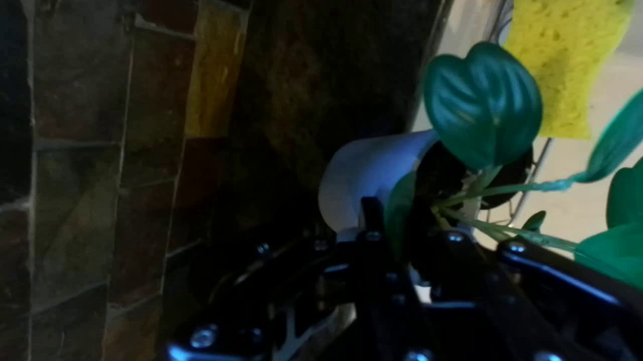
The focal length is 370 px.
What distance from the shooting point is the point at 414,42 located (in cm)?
23.8

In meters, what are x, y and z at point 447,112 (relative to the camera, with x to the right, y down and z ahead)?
(0.051, -0.029, 0.153)

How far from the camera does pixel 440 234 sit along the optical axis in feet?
0.42

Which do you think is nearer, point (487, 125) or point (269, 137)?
point (487, 125)

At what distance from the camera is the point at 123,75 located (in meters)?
0.21

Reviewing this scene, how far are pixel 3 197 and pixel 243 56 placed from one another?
182 millimetres

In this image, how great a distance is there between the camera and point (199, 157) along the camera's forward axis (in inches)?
11.42

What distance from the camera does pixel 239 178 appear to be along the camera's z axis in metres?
0.32

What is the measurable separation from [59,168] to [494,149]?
0.22 m

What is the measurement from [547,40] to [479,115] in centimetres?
15.1

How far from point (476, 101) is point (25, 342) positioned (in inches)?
10.84

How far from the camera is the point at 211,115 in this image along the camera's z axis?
286 millimetres

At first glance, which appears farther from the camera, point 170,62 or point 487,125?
point 170,62

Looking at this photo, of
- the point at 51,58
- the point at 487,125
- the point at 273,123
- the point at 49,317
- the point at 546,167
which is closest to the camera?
the point at 487,125

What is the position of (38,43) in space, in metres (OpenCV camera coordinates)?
(-0.130, -0.063, 0.168)

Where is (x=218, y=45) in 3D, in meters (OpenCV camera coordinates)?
(-0.077, -0.100, 0.268)

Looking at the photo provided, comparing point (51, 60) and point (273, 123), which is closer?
point (51, 60)

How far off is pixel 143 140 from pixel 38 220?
0.238 ft

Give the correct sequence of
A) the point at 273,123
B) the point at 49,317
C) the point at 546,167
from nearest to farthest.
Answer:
the point at 49,317, the point at 273,123, the point at 546,167

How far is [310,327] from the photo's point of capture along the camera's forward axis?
116mm

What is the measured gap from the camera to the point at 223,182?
0.32m

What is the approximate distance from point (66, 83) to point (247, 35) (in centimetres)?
14.2

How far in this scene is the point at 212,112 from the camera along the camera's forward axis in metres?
0.29
